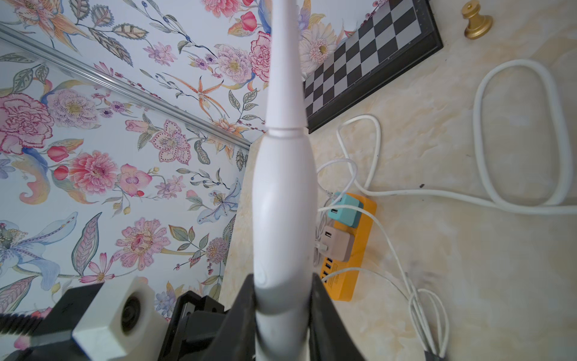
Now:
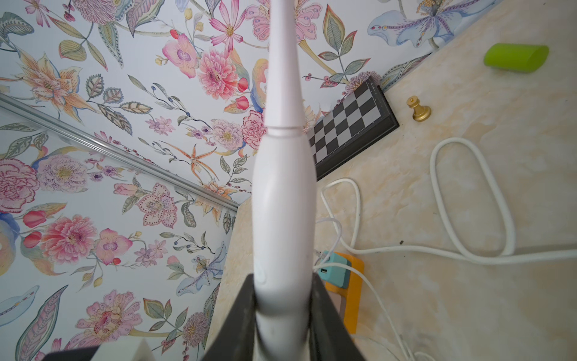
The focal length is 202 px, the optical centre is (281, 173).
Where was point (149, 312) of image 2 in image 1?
[176, 236]
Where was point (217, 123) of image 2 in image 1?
[222, 50]
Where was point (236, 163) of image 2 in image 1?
[246, 98]
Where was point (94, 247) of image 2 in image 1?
[118, 181]
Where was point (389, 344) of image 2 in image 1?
[394, 278]
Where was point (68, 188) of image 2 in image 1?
[82, 124]
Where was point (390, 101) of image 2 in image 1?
[436, 12]
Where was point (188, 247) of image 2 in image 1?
[205, 183]
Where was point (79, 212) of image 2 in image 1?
[97, 148]
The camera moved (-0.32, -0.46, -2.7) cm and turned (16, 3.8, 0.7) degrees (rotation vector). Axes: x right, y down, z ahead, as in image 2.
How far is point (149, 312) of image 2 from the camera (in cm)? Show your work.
In image 1: (176, 236)
Lens distortion: small, but non-square pixels can throw off triangulation
Depth by eye ≈ 64.9 cm
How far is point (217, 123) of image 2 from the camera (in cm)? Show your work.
In image 1: (222, 50)
Lens distortion: small, but non-square pixels can throw off triangulation
Depth by eye ≈ 64.0 cm
